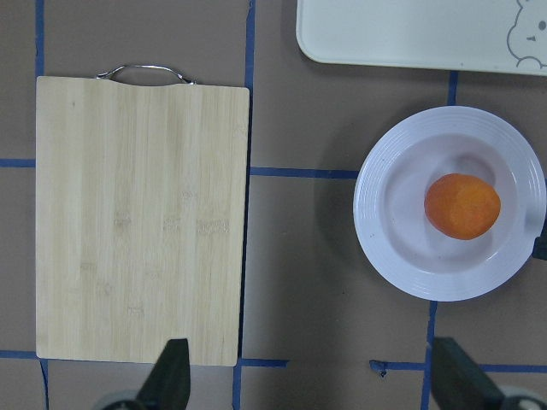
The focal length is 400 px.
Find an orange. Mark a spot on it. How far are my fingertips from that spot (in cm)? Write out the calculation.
Where the fingertips would meet: pixel (306, 348), depth ≈ 16.0 cm
Orange: pixel (462, 204), depth ≈ 40.9 cm
Forward = object depth - fingertip depth = 40.9 - 16.0 = 24.9 cm
Right of the fingertips ≈ 18.1 cm
Down from the fingertips ≈ -6.0 cm
Distance = sqrt(forward^2 + right^2 + down^2) = sqrt(24.9^2 + 18.1^2 + (-6.0)^2) = 31.4 cm
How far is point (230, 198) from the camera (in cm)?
46.0
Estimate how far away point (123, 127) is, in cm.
44.8
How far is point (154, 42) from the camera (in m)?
0.45
